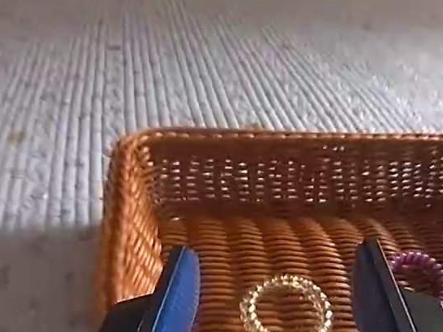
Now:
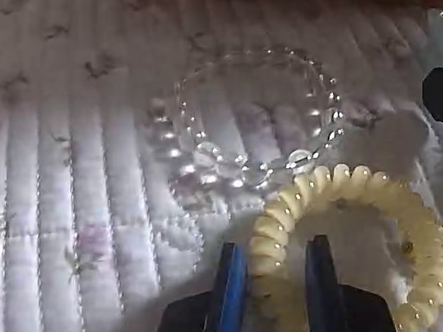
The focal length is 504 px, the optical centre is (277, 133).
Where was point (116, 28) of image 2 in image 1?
out of view
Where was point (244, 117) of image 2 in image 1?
out of view
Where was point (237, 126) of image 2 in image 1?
out of view
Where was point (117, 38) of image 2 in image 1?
out of view
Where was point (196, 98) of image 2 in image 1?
out of view
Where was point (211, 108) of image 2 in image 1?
out of view
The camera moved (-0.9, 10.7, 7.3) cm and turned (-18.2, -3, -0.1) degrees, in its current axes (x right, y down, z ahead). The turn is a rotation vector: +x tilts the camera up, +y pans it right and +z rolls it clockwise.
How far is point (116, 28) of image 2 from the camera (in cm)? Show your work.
Same point in image 1: out of view, so can't triangulate
Depth: about 18.6 cm
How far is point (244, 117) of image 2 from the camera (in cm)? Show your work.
Same point in image 1: out of view, so can't triangulate
Depth: about 16.6 cm
